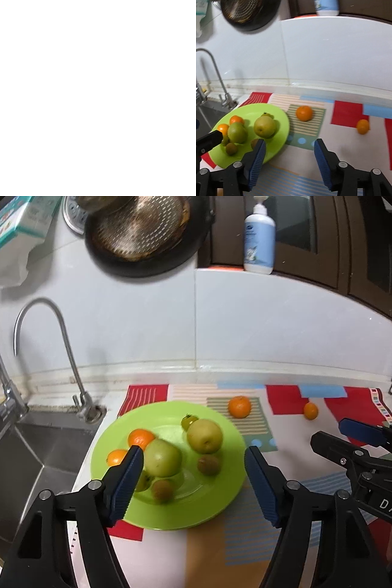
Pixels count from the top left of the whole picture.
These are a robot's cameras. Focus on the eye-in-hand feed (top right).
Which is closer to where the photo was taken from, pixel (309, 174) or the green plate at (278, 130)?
Pixel (309, 174)
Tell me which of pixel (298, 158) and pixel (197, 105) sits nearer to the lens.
Pixel (298, 158)
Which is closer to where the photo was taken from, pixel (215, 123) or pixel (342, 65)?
Pixel (342, 65)
